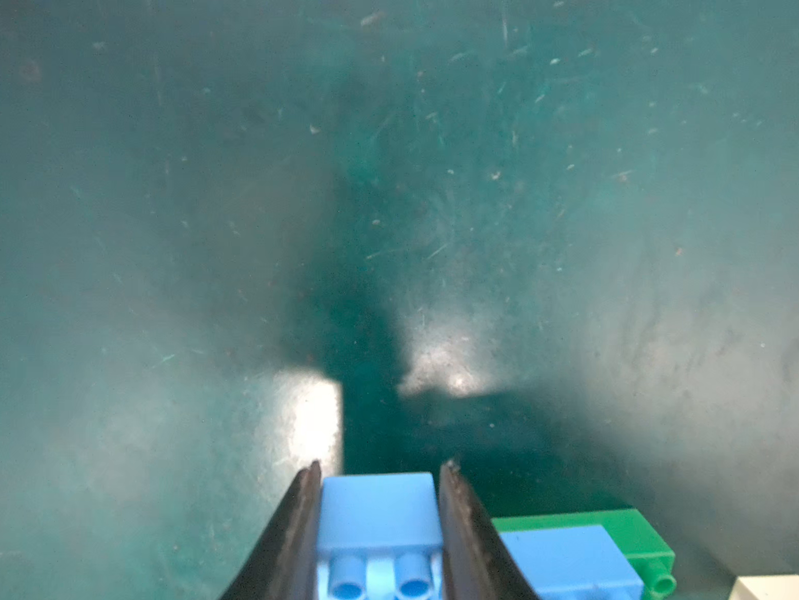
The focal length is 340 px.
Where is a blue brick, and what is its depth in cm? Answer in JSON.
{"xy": [379, 542], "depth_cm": 8.0}
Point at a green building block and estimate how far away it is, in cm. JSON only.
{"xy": [649, 555], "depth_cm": 12.0}
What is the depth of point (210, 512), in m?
0.132
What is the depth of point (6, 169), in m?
0.096
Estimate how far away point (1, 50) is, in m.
0.088
